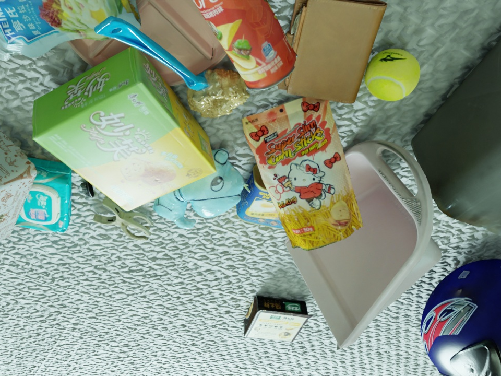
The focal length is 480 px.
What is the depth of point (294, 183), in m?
0.65
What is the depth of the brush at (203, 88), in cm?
55.8
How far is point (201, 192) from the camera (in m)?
0.73
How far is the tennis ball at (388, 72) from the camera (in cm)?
61.0
